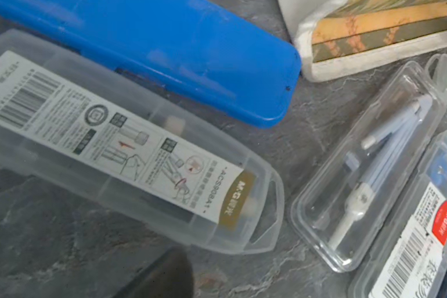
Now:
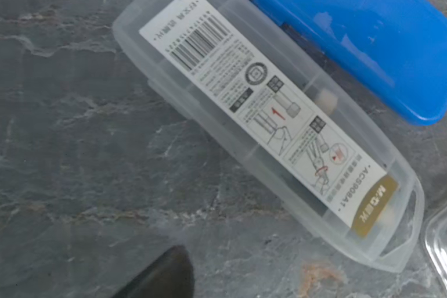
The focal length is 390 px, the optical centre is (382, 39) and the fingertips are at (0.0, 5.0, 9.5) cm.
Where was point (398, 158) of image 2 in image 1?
[252, 156]
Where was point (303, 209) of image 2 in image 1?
[169, 223]
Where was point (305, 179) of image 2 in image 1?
[165, 195]
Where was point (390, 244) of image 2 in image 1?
[258, 228]
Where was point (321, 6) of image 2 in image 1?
[153, 44]
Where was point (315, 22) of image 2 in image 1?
[150, 60]
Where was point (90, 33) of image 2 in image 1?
out of view
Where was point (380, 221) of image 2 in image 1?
[245, 211]
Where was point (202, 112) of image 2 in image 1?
[42, 163]
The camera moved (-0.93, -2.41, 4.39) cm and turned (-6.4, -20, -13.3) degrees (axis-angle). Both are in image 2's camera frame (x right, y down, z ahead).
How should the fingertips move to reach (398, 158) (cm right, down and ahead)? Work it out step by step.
Match in image 1: (252, 156)
Lens distortion: small
With the camera's turn undone = (252, 156) rotated by (6.4, 20, 13.3) degrees = (377, 89)
Parallax in y = 89 - 158 = -69 px
Pixels from centre = 89 - 39 = 50 px
Depth = (focal length * move down - pixels from centre * move ahead) / parallax = (390 * (-2.41) - 50 * 4.39) / (-69) = (-939.9 - 219.5) / (-69) = -1159.4 / (-69) = 16.8 cm
Right of the camera: about 0.7 cm
Down from the camera: about 4.8 cm
Offset = (right, down, depth) - fingertips = (0.7, 4.8, 16.8) - (0.0, 5.0, 9.5) = (0.7, -0.2, 7.3) cm
Is that point where the fingertips would close? no
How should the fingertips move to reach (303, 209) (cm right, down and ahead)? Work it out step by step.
Match in image 1: (169, 223)
Lens distortion: small
With the camera's turn undone = (169, 223) rotated by (6.4, 20, 13.3) degrees = (301, 123)
Parallax in y = 123 - 209 = -86 px
Pixels from centre = 123 - 39 = 84 px
Depth = (focal length * move down - pixels from centre * move ahead) / parallax = (390 * (-2.41) - 84 * 4.39) / (-86) = (-939.9 - 368.76) / (-86) = -1308.66 / (-86) = 15.2 cm
Right of the camera: about -3.1 cm
Down from the camera: about 6.2 cm
Offset = (right, down, depth) - fingertips = (-3.1, 6.2, 15.2) - (0.0, 5.0, 9.5) = (-3.1, 1.2, 5.7) cm
Is that point where the fingertips would close? no
